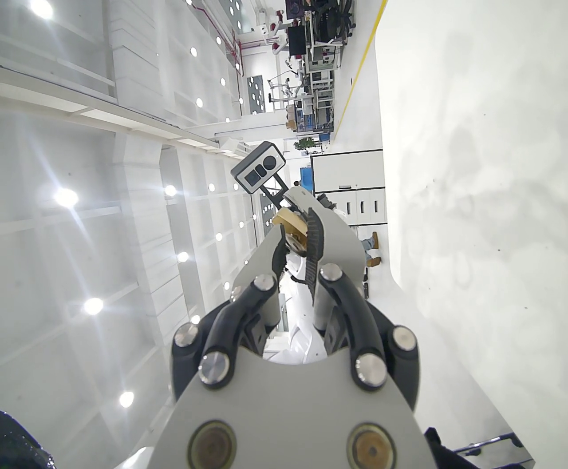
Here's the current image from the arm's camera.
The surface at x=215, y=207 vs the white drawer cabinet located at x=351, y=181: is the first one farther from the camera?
yes
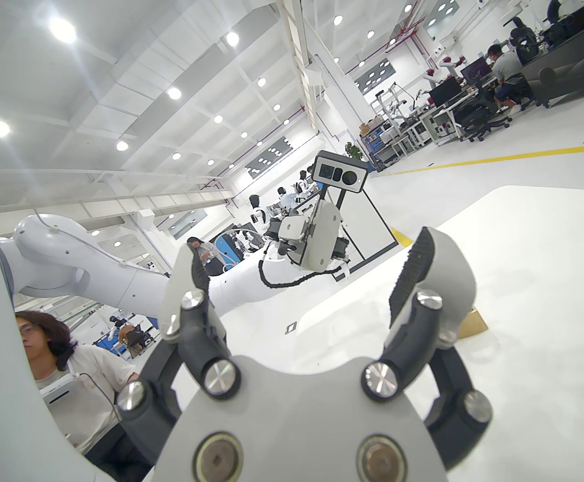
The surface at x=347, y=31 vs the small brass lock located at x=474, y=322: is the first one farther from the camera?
yes
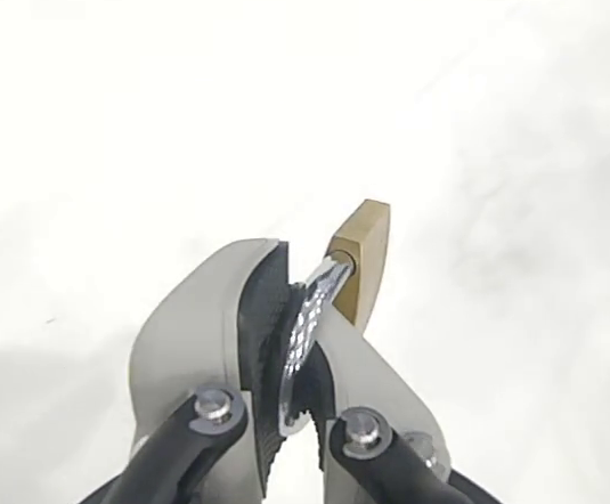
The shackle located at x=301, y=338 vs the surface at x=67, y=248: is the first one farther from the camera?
no
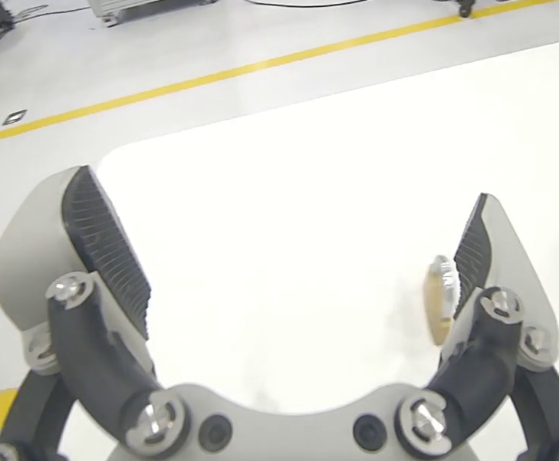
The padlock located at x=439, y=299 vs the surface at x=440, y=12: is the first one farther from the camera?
no
